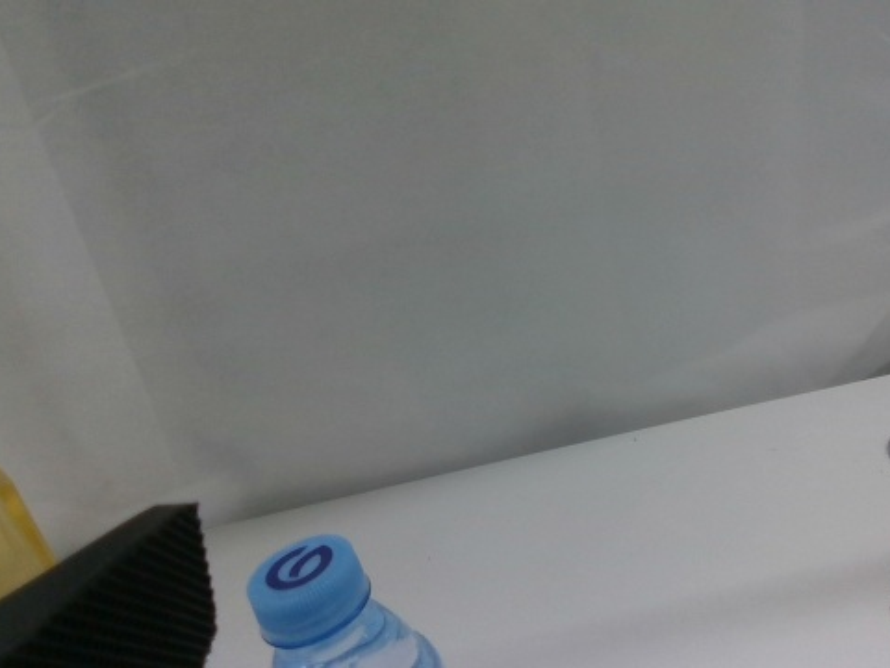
Q: How far ahead of the fingertips is the blue cap at column 308, row 585, measured along the gripper's pointing direction? I need it in centimetres.
A: approximately 8.7 cm
Q: left or right of the gripper, the blue bottle at column 329, row 629?
A: left
Q: Please state the horizontal and vertical adjustment that aligns the gripper's axis with the blue cap at column 308, row 585. I need it in centimetres.
A: left by 6.5 cm, down by 6.8 cm
